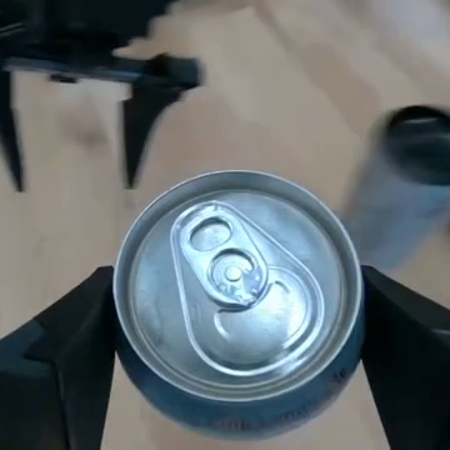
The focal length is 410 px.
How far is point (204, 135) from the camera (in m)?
0.432
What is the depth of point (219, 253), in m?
0.095
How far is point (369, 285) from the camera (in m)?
0.094
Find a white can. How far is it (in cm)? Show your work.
Position in the image: (423, 160)
Endpoints: (362, 167), (449, 210)
Size in pixels = sqrt((449 - 362)**2 + (210 - 167)**2) = 97 px
Actual size ~ 5.0 cm
Depth = focal length * actual size / size in pixels = 410 * 5.0 / 97 = 21.1 cm
